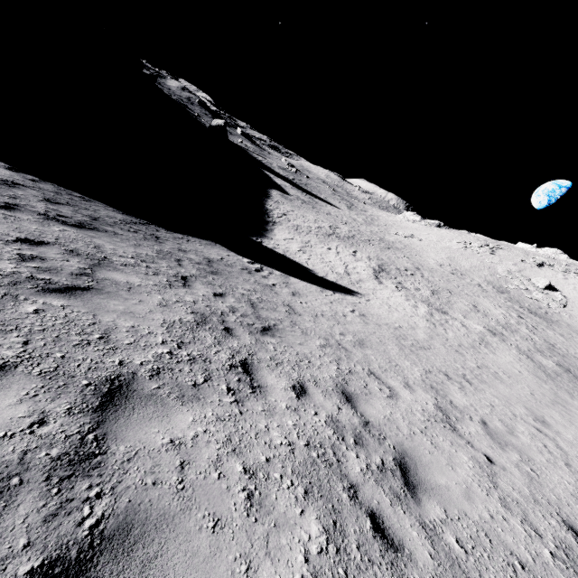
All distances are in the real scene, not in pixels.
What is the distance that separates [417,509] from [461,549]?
0.52m

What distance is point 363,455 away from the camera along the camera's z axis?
410cm

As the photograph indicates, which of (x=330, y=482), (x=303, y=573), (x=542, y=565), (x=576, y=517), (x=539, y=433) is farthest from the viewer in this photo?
(x=539, y=433)

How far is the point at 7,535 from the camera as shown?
1697 millimetres

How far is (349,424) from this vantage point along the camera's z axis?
188 inches

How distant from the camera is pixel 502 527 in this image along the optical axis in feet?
12.7

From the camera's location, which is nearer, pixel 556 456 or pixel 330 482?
pixel 330 482

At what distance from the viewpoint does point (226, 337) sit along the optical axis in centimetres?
582

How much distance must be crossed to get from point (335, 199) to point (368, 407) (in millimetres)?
70114

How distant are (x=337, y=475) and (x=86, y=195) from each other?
1332 centimetres

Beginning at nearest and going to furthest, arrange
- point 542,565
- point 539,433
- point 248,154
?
point 542,565 < point 539,433 < point 248,154

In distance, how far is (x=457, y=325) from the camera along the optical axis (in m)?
18.4

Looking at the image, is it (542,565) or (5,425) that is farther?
(542,565)

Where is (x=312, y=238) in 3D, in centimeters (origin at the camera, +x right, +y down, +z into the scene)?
(243, -510, 2939)

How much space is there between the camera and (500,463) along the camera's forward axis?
18.8 ft

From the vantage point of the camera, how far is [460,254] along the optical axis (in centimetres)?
4866

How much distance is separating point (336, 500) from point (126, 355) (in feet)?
10.0

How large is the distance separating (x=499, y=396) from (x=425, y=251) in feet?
138

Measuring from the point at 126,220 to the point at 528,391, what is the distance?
1739 cm

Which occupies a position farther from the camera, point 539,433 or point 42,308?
point 539,433

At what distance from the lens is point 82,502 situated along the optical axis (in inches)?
79.6

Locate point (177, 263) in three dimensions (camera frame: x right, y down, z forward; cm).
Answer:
(-364, -84, 943)

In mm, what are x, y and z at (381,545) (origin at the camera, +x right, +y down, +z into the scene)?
(895, 2485, 2795)
